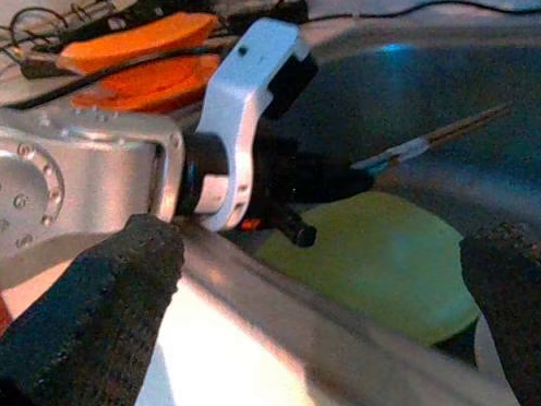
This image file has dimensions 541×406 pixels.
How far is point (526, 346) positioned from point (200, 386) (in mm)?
113

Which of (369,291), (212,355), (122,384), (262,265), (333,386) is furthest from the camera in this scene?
(369,291)

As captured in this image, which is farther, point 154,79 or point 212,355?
point 154,79

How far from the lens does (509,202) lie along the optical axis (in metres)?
0.436

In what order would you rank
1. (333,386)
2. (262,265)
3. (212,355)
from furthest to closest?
(262,265), (212,355), (333,386)

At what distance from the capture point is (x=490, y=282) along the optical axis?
8.8 centimetres

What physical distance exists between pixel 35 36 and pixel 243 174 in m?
0.833

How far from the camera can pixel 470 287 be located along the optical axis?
9.7 centimetres

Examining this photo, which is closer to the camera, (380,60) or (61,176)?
(61,176)

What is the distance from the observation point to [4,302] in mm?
237

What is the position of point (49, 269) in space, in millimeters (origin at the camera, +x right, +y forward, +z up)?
(-122, 250, -37)

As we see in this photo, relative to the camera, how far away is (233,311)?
0.182 metres

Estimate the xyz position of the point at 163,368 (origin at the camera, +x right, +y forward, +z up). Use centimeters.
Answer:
(-4.1, 16.8, -6.3)

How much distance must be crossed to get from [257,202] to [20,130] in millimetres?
127

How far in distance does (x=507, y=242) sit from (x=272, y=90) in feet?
0.578

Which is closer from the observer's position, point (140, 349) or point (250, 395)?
point (140, 349)

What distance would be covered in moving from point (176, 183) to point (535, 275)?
17.9 cm

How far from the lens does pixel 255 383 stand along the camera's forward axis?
0.150m

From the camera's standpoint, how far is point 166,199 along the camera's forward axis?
0.223 meters

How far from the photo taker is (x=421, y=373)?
0.452ft

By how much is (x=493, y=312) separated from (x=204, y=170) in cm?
17.1

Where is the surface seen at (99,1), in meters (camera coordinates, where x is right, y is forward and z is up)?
(-0.347, 0.906, 0.410)

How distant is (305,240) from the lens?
0.882ft
